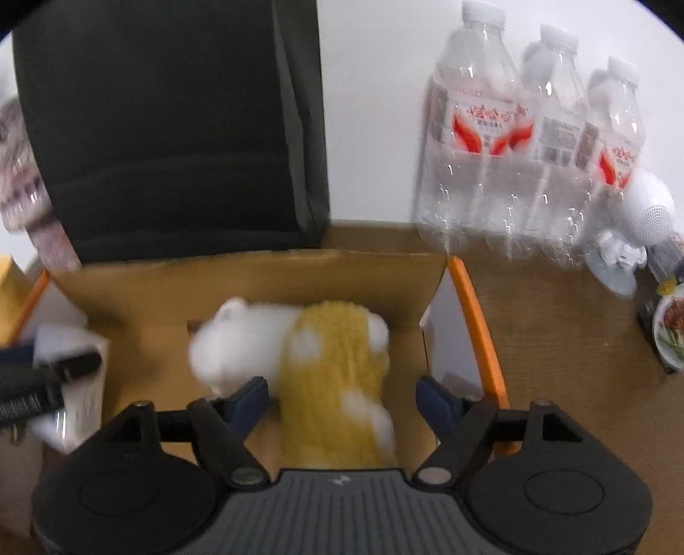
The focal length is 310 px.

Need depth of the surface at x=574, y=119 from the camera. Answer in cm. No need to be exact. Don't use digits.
Seventeen centimetres.

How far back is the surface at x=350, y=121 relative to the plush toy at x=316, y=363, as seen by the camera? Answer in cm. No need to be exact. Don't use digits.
Ten centimetres.

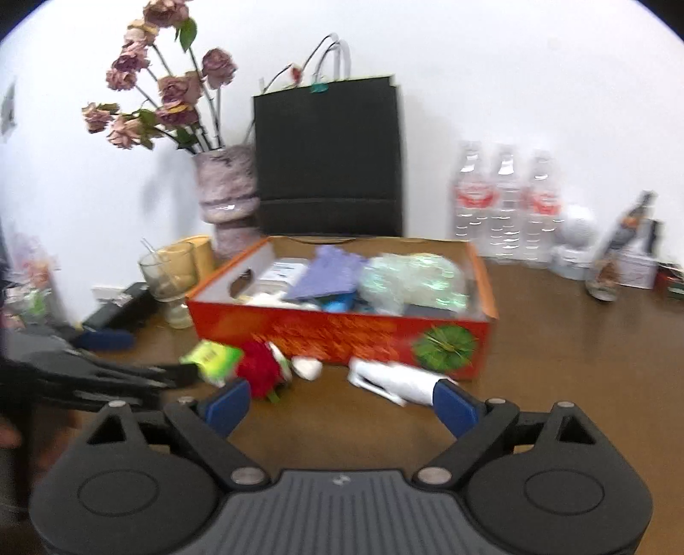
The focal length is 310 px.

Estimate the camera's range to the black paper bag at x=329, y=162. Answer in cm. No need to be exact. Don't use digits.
Forty-six centimetres.

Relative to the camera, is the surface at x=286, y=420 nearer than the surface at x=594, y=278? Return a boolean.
True

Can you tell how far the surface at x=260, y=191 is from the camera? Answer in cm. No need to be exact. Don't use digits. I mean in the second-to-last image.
Eighteen centimetres.

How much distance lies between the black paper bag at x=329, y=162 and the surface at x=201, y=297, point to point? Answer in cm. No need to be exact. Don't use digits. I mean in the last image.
Twenty-eight centimetres.

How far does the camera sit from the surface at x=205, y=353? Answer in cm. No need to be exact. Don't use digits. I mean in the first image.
Seventeen centimetres.

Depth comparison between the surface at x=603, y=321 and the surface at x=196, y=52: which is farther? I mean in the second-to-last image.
The surface at x=603, y=321.

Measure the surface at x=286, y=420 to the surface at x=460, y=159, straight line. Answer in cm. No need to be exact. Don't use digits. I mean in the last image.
Forty-nine centimetres.

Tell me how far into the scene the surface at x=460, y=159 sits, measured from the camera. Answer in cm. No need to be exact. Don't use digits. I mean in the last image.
Forty-eight centimetres.

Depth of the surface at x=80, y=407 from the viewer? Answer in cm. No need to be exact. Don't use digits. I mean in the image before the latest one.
Fifteen centimetres.

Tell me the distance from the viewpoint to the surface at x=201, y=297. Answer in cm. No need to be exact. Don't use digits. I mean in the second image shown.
Thirty-six centimetres.

